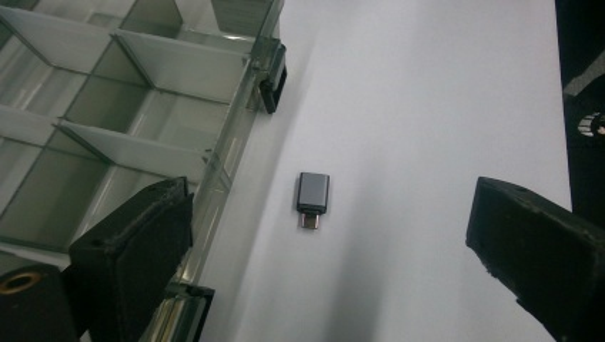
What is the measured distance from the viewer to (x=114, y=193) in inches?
6.02

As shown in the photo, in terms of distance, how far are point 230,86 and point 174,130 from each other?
4.0 centimetres

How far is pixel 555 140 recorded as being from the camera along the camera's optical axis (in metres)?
0.170

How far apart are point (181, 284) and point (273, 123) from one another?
96 millimetres

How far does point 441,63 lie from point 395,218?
10.4 centimetres

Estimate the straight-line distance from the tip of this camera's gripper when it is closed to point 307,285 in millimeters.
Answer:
53

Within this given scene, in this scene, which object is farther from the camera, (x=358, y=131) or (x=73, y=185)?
(x=358, y=131)

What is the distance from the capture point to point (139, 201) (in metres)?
0.076

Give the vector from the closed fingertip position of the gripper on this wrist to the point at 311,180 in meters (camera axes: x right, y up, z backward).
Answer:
(-0.005, 0.003, -0.038)

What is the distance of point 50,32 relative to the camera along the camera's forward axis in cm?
15.0

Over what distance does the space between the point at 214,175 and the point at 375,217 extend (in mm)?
80

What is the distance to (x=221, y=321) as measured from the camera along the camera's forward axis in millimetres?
135

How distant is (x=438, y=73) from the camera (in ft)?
0.610

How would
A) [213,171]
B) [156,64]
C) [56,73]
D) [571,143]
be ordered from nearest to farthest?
[213,171]
[156,64]
[56,73]
[571,143]

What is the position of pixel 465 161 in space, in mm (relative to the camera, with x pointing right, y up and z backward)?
(87, 5, -165)

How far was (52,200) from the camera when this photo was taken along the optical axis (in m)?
0.127

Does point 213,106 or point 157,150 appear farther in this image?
point 213,106

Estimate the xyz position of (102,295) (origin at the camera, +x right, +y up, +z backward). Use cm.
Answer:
(-3.9, -2.4, -6.0)

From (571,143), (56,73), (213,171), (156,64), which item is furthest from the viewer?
(571,143)

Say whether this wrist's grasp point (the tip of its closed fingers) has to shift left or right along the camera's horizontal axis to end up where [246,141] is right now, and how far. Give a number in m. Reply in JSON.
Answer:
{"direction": "left", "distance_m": 0.039}

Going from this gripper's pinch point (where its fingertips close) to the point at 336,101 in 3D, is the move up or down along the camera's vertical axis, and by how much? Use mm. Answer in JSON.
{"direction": "up", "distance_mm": 47}

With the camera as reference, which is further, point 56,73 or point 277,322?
point 56,73

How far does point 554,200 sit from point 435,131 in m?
0.068

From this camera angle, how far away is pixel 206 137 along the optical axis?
16.6 centimetres

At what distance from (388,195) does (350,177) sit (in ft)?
0.071

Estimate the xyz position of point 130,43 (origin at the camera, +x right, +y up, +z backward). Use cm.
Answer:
(-8.0, 5.9, -14.3)

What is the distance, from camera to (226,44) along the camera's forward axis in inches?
7.48
